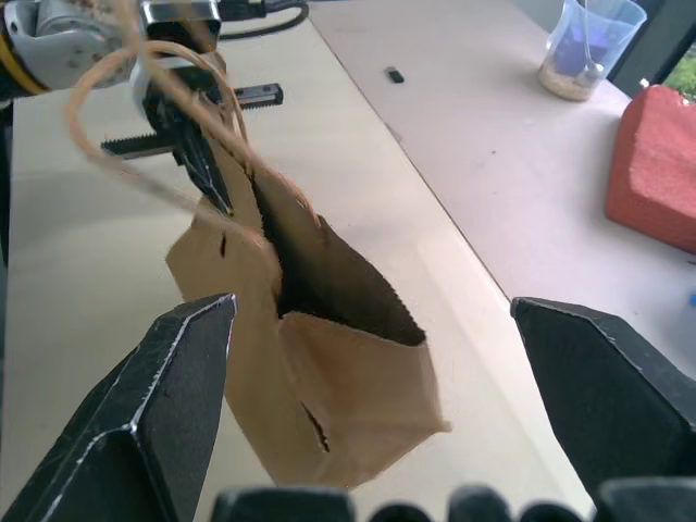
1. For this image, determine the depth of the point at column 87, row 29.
28.3 cm.
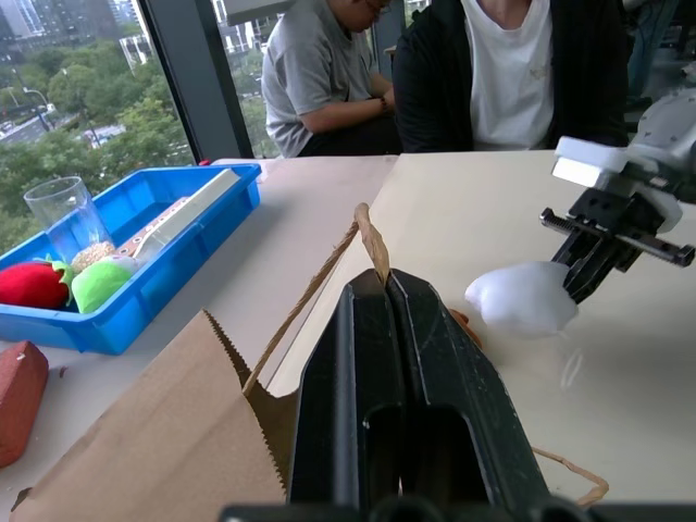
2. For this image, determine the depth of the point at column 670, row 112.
27.1 cm.
